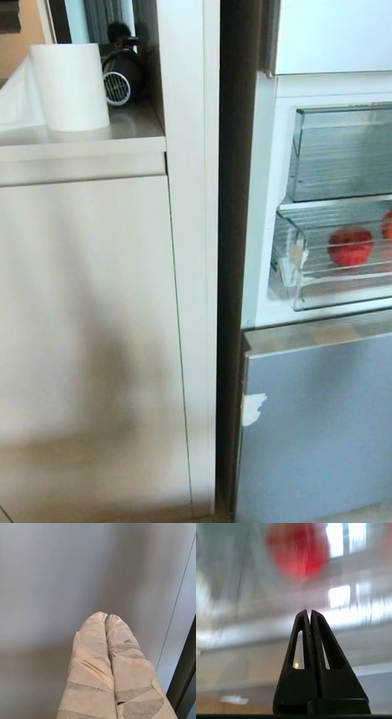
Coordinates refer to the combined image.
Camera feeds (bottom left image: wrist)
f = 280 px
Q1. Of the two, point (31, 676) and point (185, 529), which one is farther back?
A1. point (31, 676)

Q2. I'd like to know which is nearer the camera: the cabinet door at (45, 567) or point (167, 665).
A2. cabinet door at (45, 567)

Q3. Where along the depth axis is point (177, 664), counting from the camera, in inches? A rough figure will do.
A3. 35

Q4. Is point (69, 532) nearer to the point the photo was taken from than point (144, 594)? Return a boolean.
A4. True

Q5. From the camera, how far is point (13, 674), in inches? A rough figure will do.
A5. 25

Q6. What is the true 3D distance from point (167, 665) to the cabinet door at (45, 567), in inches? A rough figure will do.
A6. 19

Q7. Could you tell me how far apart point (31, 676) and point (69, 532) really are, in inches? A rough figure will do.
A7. 14

